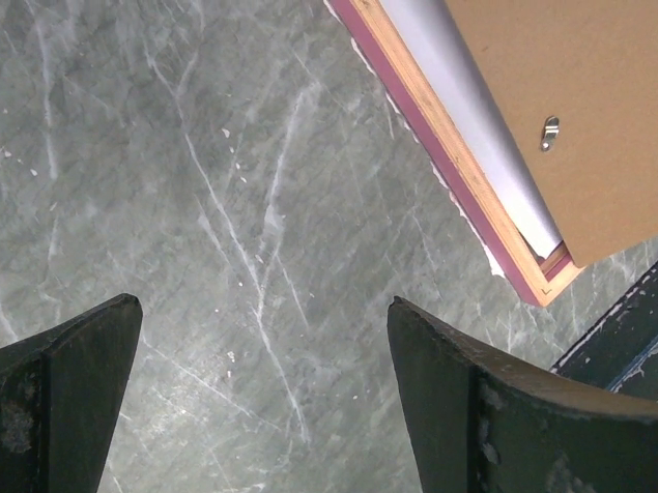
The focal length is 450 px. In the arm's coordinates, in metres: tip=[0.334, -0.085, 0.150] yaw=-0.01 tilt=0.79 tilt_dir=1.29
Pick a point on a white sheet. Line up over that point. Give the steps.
White sheet: at (422, 21)
Going straight down, the gripper lands at: (212, 248)
Gap right in the picture ≈ 0.137 m
Gap up in the picture ≈ 0.148 m
Picture right, in the arm's axes = (cos(yaw), sin(yaw)) = (cos(-0.01), sin(-0.01)) = (1.000, -0.010)
Picture up, in the arm's axes = (-sin(yaw), cos(yaw)) = (0.010, 1.000)
Move = gap right * picture right + gap up * picture up = 0.137 * (1.000, -0.010) + 0.148 * (0.010, 1.000) = (0.138, 0.147) m
Goal = tip + move = (0.334, -0.085) + (0.138, 0.147) = (0.472, 0.062) m
Length of the move = sqrt(0.138^2 + 0.147^2) = 0.202 m
Lined up before moving (within 0.02 m)? 0.202 >= 0.02, so no
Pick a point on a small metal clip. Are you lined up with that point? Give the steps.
Small metal clip: at (550, 126)
Going straight down, the gripper lands at: (212, 248)
Gap right in the picture ≈ 0.209 m
Gap up in the picture ≈ 0.080 m
Picture right, in the arm's axes = (cos(yaw), sin(yaw)) = (cos(-0.01), sin(-0.01)) = (1.000, -0.010)
Picture up, in the arm's axes = (-sin(yaw), cos(yaw)) = (0.010, 1.000)
Move = gap right * picture right + gap up * picture up = 0.209 * (1.000, -0.010) + 0.080 * (0.010, 1.000) = (0.210, 0.078) m
Goal = tip + move = (0.334, -0.085) + (0.210, 0.078) = (0.544, -0.007) m
Length of the move = sqrt(0.210^2 + 0.078^2) = 0.224 m
Lined up (within 0.02 m)? 0.224 >= 0.02, so no
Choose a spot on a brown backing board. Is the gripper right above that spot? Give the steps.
Brown backing board: at (599, 62)
Going straight down, the gripper lands at: (212, 248)
Gap right in the picture ≈ 0.216 m
Gap up in the picture ≈ 0.113 m
Picture right, in the arm's axes = (cos(yaw), sin(yaw)) = (cos(-0.01), sin(-0.01)) = (1.000, -0.010)
Picture up, in the arm's axes = (-sin(yaw), cos(yaw)) = (0.010, 1.000)
Move = gap right * picture right + gap up * picture up = 0.216 * (1.000, -0.010) + 0.113 * (0.010, 1.000) = (0.217, 0.111) m
Goal = tip + move = (0.334, -0.085) + (0.217, 0.111) = (0.551, 0.026) m
Length of the move = sqrt(0.217^2 + 0.111^2) = 0.244 m
Lined up (within 0.02 m)? 0.244 >= 0.02, so no
